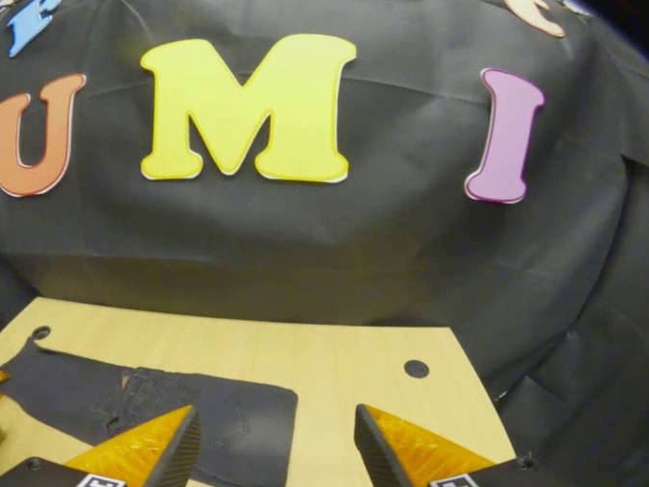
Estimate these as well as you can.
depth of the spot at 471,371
roughly 54.9 centimetres
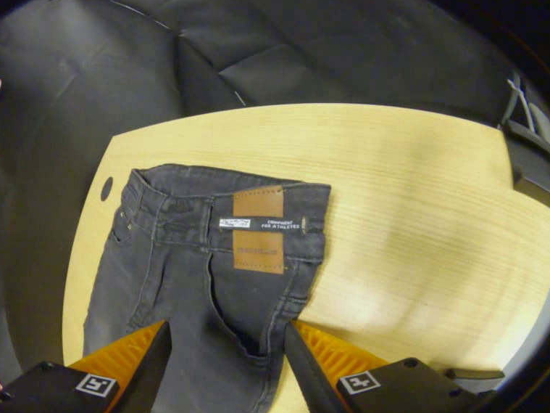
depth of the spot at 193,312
roughly 15.9 centimetres
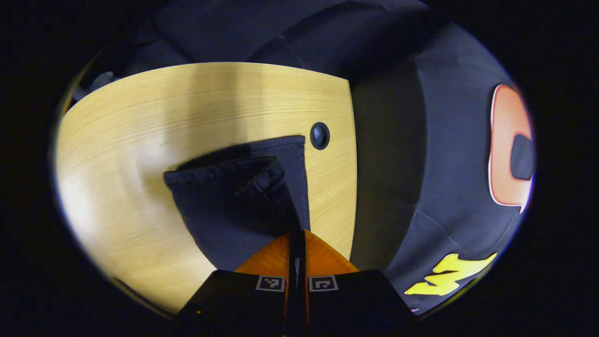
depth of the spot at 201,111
roughly 16.0 centimetres
